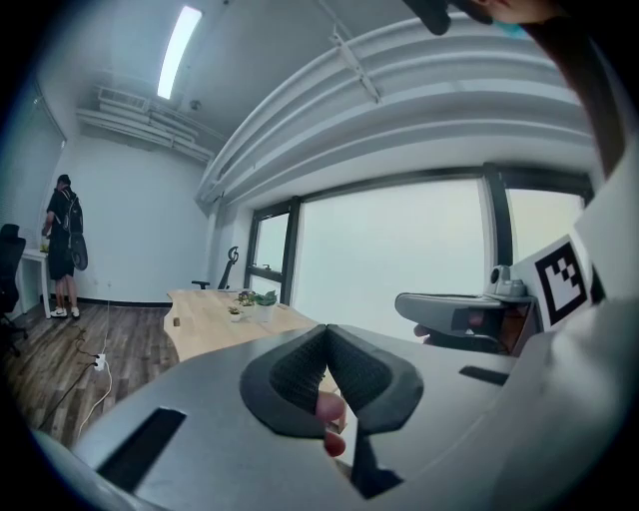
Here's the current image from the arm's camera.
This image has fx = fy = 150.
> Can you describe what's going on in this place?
This is a room with white walls, a dark wood-look floor and large bright windows, seen past a gripper's dark jaws. A person in dark clothes stands near the far wall on the left, beside a white desk. A light wood-coloured table with small green plants on it stands near the middle.
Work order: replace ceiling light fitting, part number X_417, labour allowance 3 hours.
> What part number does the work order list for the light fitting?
The work order lists part number X_417.
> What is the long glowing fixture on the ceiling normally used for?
Lighting the room
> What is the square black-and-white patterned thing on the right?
A fiducial marker
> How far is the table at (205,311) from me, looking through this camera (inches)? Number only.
28.7
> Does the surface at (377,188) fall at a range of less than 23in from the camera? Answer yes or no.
No
